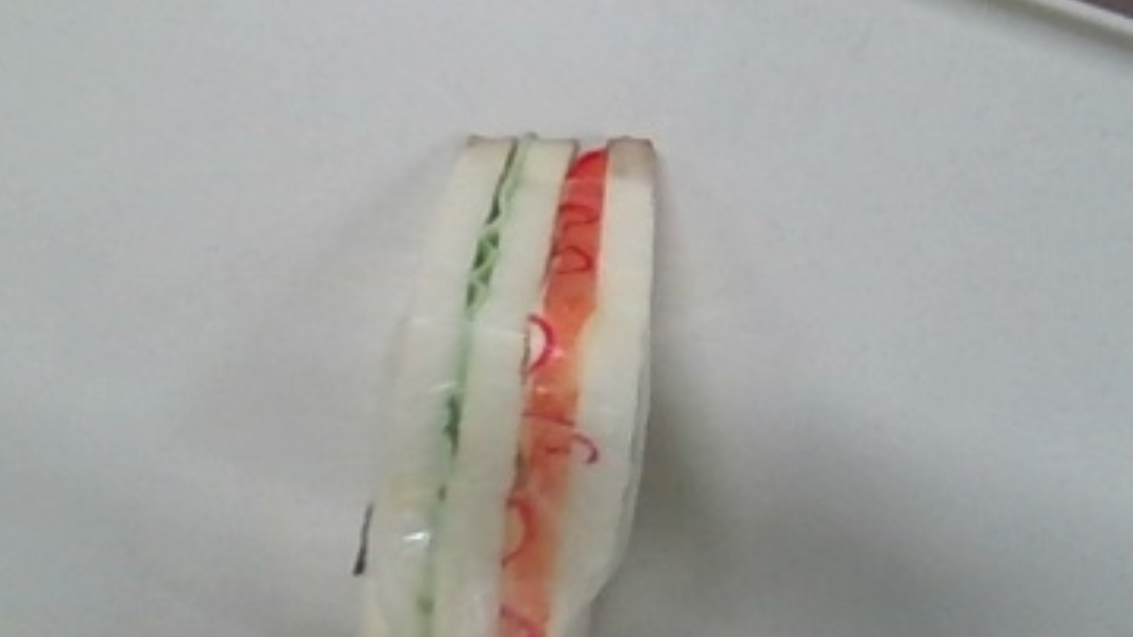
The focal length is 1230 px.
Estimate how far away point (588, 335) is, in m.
0.240
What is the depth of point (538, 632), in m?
0.223
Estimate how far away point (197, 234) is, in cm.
30.7
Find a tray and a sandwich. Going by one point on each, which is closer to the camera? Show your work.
Tray: at (992, 395), depth ≈ 30.1 cm
Sandwich: at (512, 443), depth ≈ 23.2 cm
Compare the depths: 23.2 < 30.1
Closer: sandwich
